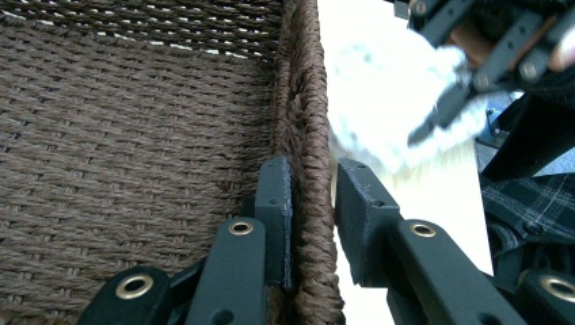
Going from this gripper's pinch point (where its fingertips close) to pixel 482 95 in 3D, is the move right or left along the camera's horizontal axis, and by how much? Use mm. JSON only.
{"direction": "right", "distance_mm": 95}

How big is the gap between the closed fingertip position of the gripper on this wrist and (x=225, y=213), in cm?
10.8

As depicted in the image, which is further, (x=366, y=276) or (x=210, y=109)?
(x=210, y=109)

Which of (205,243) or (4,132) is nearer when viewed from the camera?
(205,243)

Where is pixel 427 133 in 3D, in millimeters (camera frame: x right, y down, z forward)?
(80, -17, 168)

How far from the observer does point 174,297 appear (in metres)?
0.061

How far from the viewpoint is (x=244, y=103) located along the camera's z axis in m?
0.262

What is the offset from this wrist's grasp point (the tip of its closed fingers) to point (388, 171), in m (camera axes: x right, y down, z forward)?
(0.077, 0.000, 0.139)

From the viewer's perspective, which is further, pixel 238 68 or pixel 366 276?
pixel 238 68

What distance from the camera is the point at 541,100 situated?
0.375m

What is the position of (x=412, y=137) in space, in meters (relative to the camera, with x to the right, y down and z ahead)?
(0.073, -0.015, 0.171)

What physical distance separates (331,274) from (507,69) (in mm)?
154

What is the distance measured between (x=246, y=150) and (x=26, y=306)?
0.161 m

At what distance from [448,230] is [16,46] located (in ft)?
1.309

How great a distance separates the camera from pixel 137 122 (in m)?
0.240

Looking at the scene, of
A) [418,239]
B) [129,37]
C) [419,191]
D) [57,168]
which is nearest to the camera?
[418,239]

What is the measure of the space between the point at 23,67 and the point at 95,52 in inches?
2.20

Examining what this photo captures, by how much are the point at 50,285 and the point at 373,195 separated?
196 mm

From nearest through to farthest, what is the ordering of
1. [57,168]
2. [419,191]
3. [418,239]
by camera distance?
[418,239]
[57,168]
[419,191]

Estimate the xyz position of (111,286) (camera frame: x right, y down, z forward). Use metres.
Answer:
(-0.034, 0.024, 0.056)

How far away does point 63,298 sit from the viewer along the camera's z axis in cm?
16.7

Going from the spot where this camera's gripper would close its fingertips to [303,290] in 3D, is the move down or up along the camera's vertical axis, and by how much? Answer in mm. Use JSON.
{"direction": "down", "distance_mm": 24}

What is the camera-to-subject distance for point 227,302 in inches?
1.94

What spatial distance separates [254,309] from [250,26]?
10.74 inches

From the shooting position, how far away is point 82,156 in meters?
0.218

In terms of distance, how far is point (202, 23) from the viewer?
10.76 inches

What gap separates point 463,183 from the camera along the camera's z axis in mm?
260
